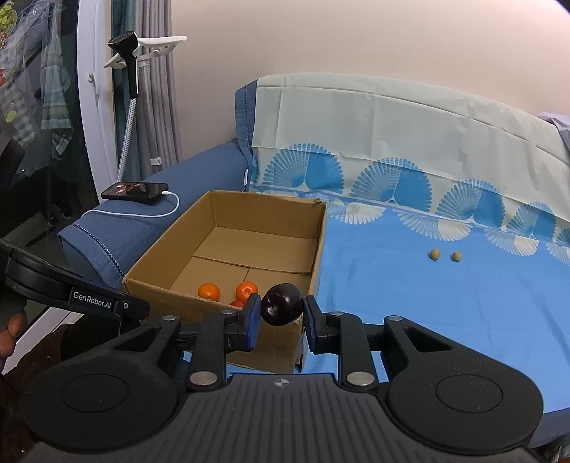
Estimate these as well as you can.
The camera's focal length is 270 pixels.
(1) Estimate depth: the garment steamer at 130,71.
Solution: The depth is 69.7 cm.
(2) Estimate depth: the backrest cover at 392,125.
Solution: The depth is 73.6 cm.
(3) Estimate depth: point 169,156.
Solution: The depth is 114.3 cm.
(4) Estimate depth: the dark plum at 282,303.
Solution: The depth is 13.4 cm.
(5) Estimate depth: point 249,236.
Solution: The depth is 64.5 cm.
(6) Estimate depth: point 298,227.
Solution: The depth is 63.1 cm.
